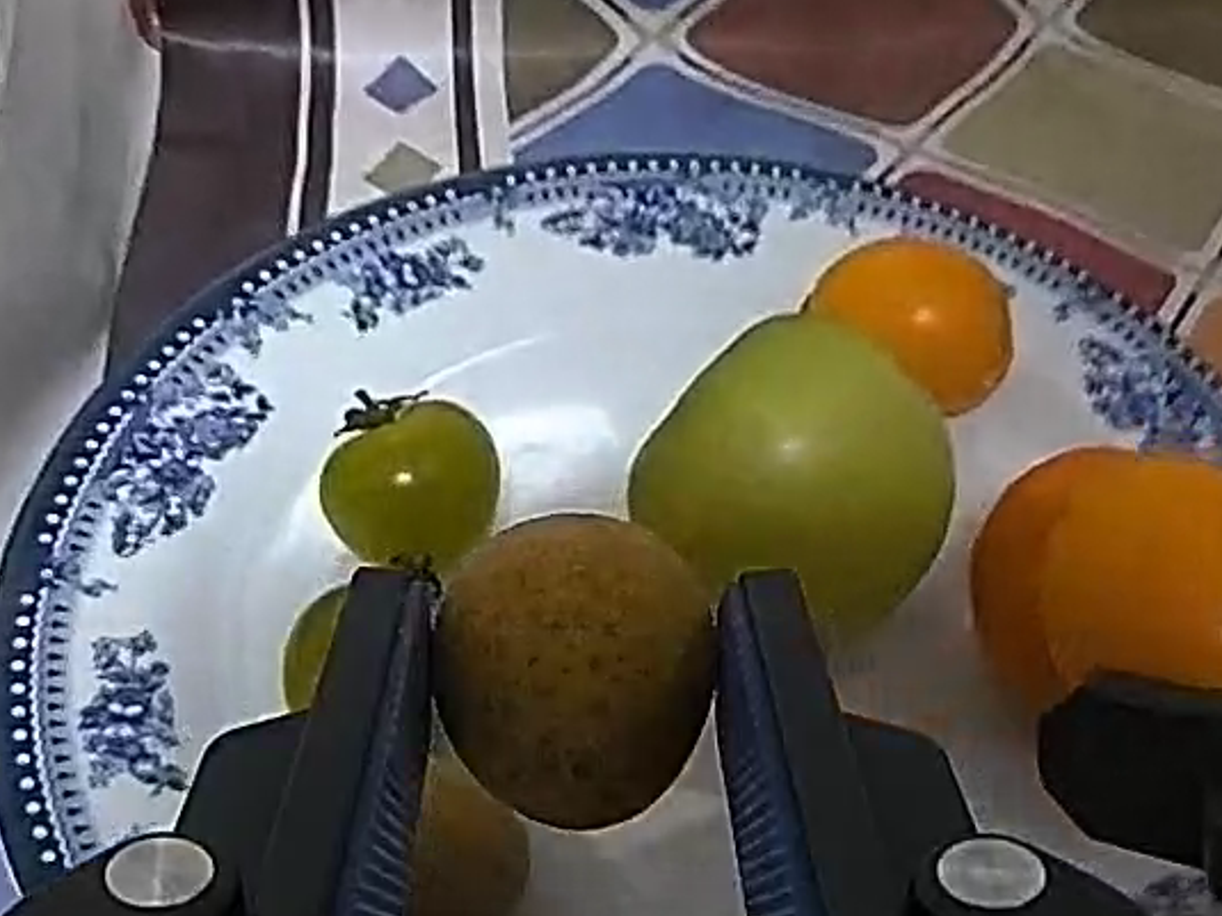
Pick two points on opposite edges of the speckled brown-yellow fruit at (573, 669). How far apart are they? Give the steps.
Physical size ≈ 2.7 cm
Opposite edges: (573, 515), (573, 828)
Apparent size = 828 - 515 = 313 px
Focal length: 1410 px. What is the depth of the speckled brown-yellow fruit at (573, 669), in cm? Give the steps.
Depth = focal length × physical size / apparent size = 1410 × 2.7 / 313 = 12.2 cm
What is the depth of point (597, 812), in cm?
11.6
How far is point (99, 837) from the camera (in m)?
0.18
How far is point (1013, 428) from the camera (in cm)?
24.4
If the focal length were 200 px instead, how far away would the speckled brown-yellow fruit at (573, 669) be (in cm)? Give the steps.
Depth = focal length × physical size / apparent size = 200 × 2.7 / 313 = 1.7 cm
